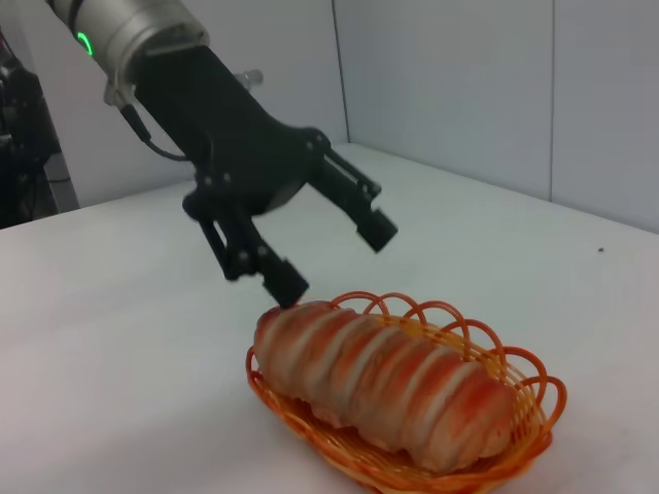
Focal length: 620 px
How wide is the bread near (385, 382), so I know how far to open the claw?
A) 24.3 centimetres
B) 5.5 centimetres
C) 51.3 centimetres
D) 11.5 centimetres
B
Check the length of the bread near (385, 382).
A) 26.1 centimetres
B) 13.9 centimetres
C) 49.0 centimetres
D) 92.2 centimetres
B
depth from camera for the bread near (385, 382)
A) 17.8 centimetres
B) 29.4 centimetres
B
